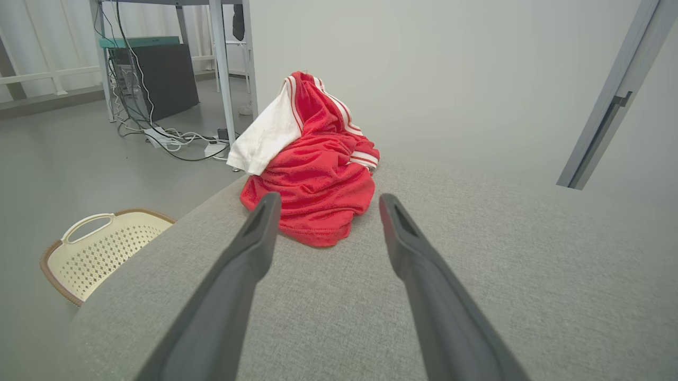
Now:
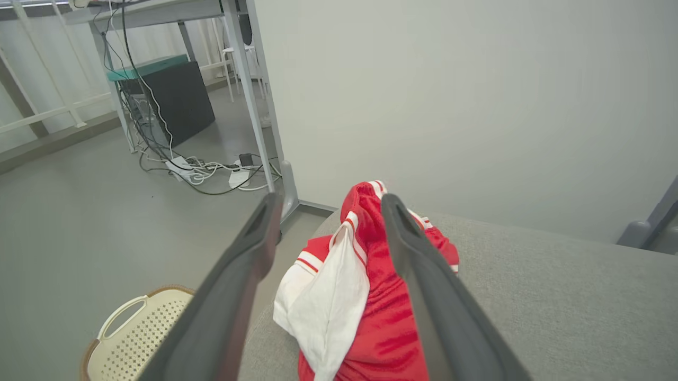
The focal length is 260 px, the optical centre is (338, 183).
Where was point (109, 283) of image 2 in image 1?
[74, 224]
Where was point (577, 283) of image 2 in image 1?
[466, 179]
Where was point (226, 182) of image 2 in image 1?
[202, 151]
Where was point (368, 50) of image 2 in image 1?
[338, 26]
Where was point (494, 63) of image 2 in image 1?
[435, 43]
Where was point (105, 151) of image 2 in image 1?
[83, 119]
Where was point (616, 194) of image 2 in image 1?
[529, 160]
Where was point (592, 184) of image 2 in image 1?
[511, 151]
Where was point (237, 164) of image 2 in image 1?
[214, 137]
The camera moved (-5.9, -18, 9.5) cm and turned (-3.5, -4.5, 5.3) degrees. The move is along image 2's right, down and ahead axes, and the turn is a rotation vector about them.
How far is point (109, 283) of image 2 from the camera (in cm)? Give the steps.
In image 1: (74, 224)
Lens distortion: too large to triangulate
Depth: about 88.8 cm
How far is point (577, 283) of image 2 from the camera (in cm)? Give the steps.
In image 1: (466, 179)
Lens distortion: too large to triangulate
Depth: about 31.1 cm
